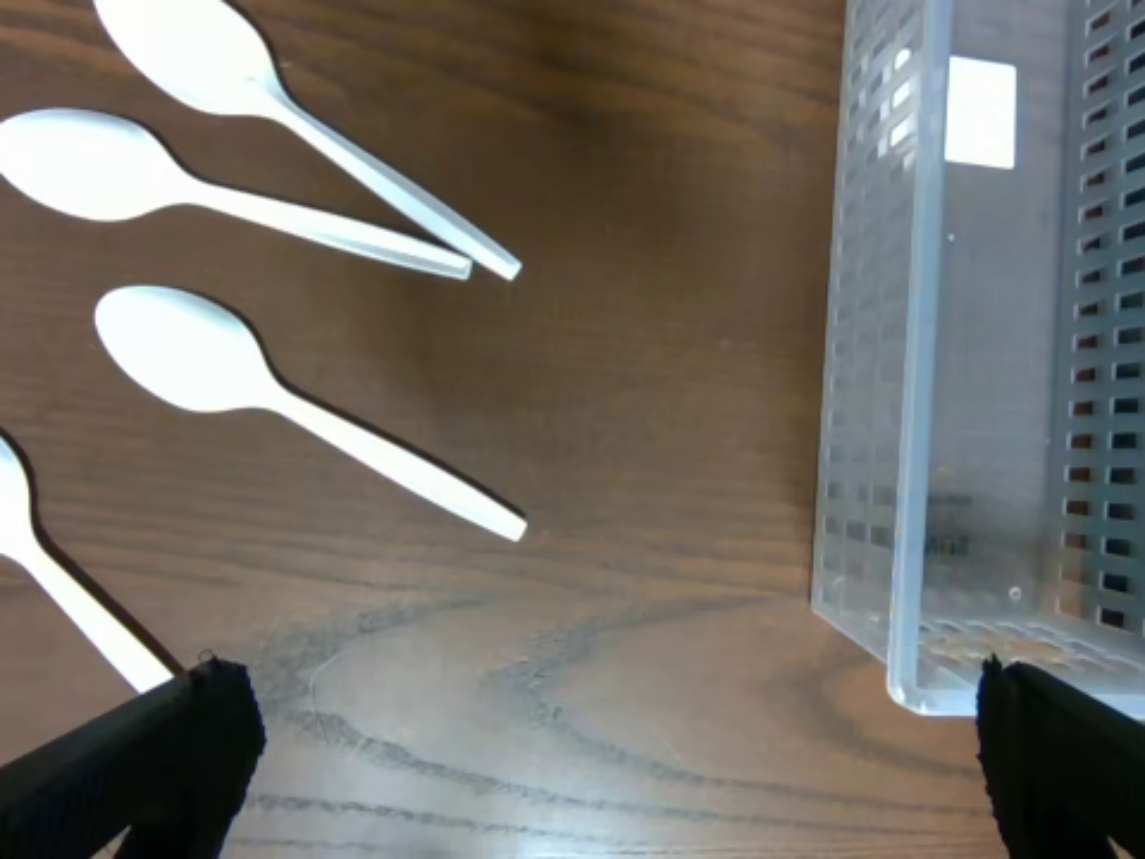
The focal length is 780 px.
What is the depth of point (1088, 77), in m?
0.321
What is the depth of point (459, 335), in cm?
28.8
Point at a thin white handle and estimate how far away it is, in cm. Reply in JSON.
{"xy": [382, 454], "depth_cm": 28.2}
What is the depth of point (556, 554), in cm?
29.1
